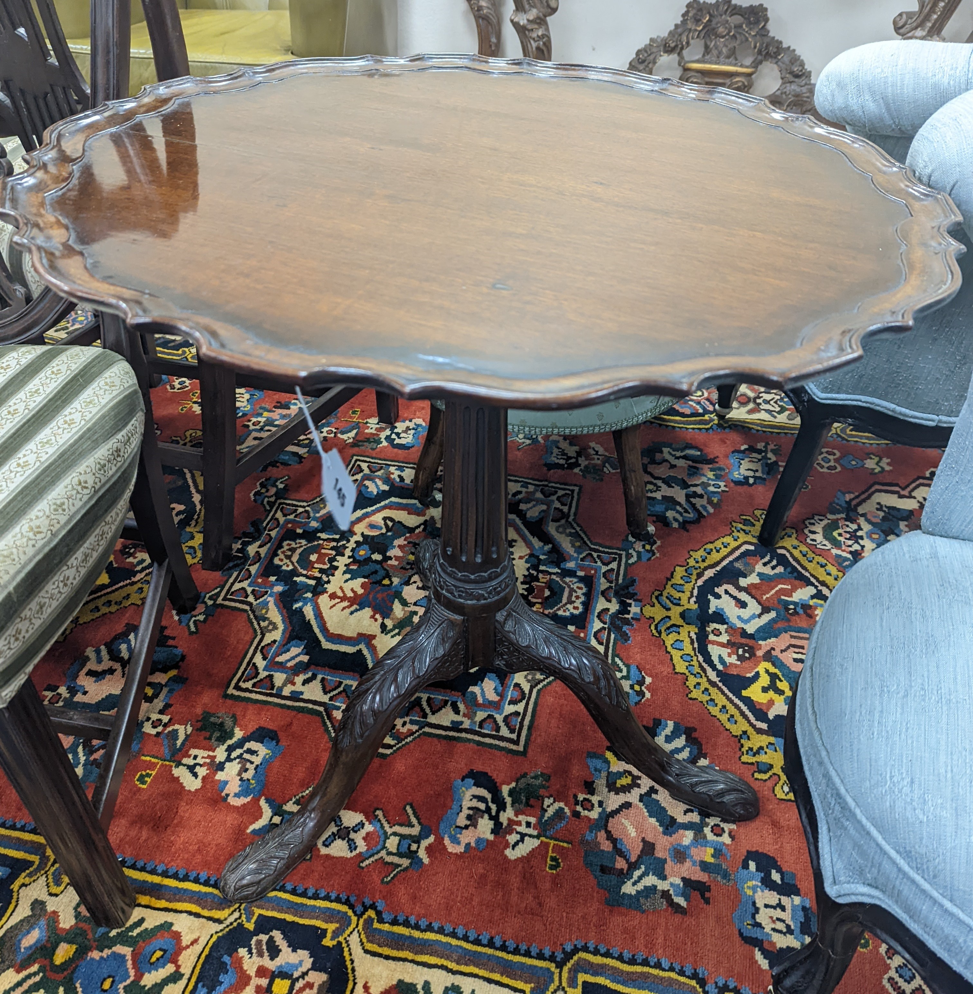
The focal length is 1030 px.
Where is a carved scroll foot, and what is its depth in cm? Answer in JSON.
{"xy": [351, 750], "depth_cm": 118.2}
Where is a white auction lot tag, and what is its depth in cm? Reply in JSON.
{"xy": [332, 475], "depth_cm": 84.3}
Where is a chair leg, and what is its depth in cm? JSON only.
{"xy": [151, 477], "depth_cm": 129.4}
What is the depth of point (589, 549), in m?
1.641
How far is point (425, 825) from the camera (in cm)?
123.2
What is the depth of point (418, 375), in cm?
77.3
